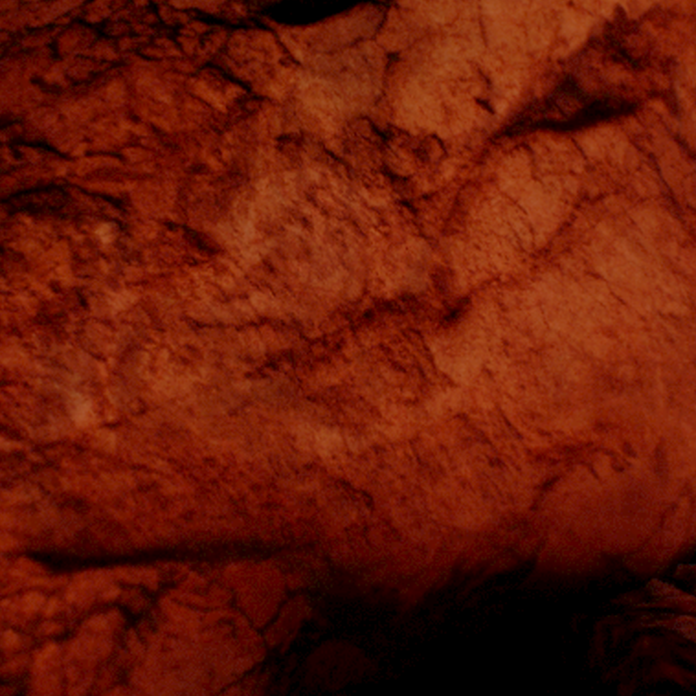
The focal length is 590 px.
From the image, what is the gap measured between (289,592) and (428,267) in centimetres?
375

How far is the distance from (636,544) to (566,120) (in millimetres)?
5452

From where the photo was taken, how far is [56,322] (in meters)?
5.05

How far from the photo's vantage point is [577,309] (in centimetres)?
685

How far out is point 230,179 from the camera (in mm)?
5538

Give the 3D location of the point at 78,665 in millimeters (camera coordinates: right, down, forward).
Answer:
(-2266, 2623, 5069)

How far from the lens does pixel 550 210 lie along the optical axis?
6.59 metres

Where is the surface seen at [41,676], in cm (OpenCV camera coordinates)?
(-250, 264, 492)

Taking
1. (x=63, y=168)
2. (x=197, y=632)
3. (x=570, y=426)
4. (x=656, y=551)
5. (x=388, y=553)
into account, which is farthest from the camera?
(x=656, y=551)

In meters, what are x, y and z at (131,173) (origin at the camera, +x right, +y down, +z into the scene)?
(-2.04, -1.65, 5.31)

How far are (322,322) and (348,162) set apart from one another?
1.64 metres

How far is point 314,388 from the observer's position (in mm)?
6026

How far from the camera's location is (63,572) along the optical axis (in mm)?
4962

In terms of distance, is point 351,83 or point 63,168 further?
point 351,83

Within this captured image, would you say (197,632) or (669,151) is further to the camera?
(669,151)

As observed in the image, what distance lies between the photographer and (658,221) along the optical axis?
7.34 m

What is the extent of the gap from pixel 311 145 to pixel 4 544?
14.5 feet

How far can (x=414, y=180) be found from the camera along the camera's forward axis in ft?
19.8

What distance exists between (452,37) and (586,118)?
1.87 m

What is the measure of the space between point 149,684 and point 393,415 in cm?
331

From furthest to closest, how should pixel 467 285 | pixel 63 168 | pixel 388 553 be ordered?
1. pixel 388 553
2. pixel 467 285
3. pixel 63 168

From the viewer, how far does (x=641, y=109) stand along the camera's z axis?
7.13m

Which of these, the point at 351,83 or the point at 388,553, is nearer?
the point at 351,83
